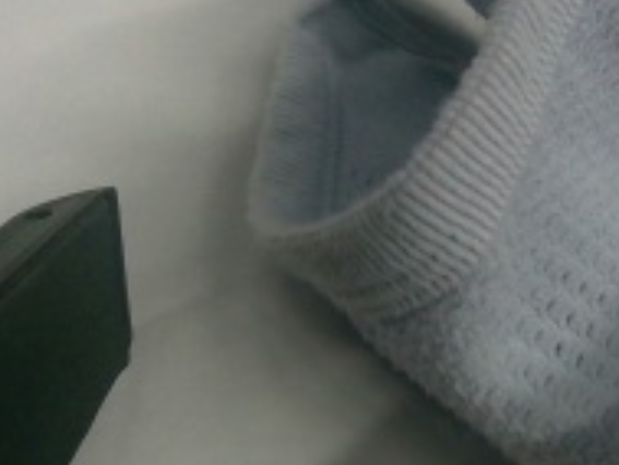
What's the distance from my viewpoint to the point at <11, 148>?
(A) 225 mm (B) 121 mm
=> (B)
What's the distance from my viewpoint to the point at <230, 76>?
(A) 46 mm (B) 143 mm (C) 26 mm (D) 81 mm
=> (B)
What's the distance from my viewpoint to the point at <407, 443>?
(A) 200 mm (B) 344 mm (C) 116 mm
=> (C)
